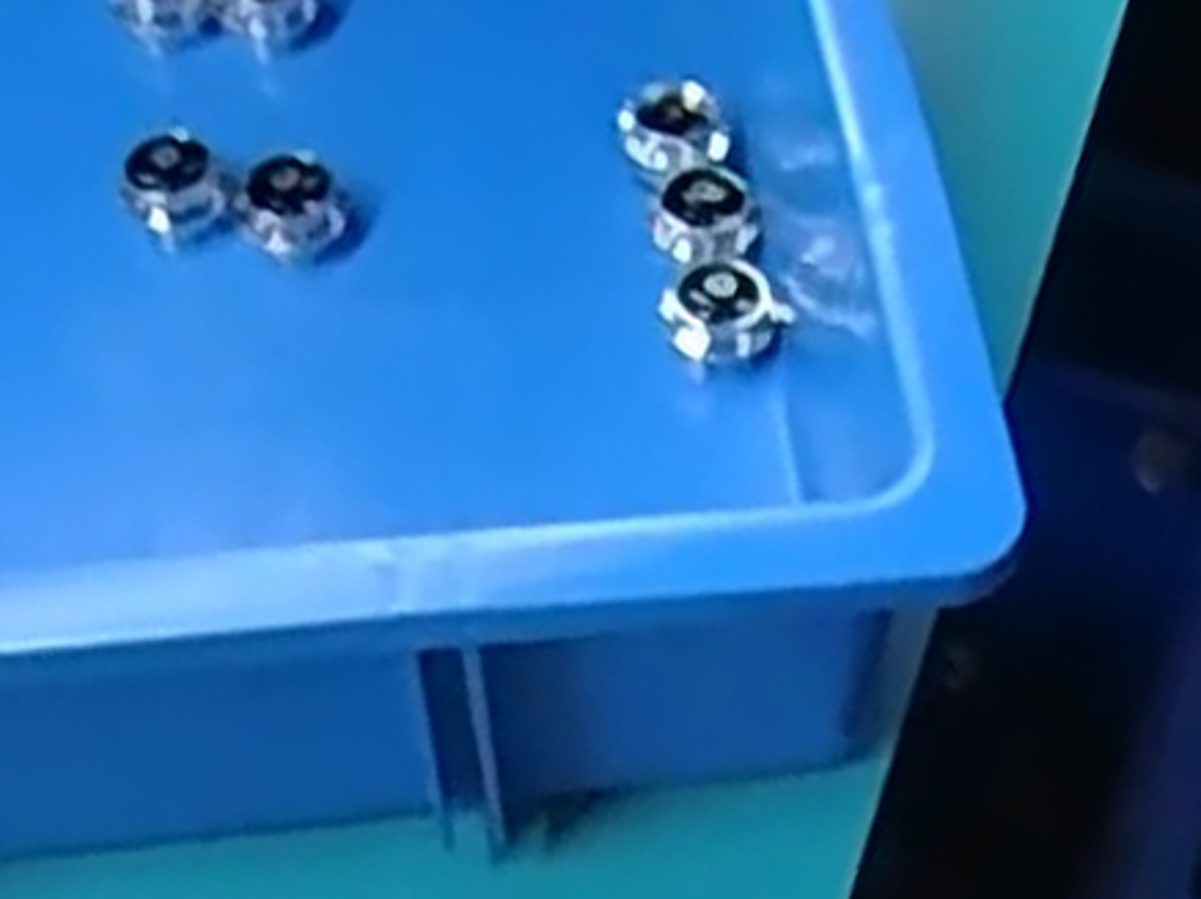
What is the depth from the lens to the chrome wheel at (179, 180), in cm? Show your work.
Edges: (178, 128), (178, 246)
Physical size across the view ≈ 2.7 cm
Size in the image = 246 − 128 = 118 px
Focal length ≈ 2170 px
Distance = focal length × physical size / size in the image = 2170 × 2.7 / 118 = 49.7 cm
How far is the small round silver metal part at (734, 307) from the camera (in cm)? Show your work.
Edges: (658, 314), (794, 314)
Physical size across the view ≈ 3.0 cm
Size in the image = 794 − 658 = 136 px
Distance = focal length × physical size / size in the image = 2170 × 3.0 / 136 = 47.9 cm
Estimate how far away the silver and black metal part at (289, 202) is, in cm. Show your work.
Edges: (238, 208), (352, 208)
Physical size across the view ≈ 2.6 cm
Size in the image = 352 − 238 = 114 px
Distance = focal length × physical size / size in the image = 2170 × 2.6 / 114 = 49.5 cm
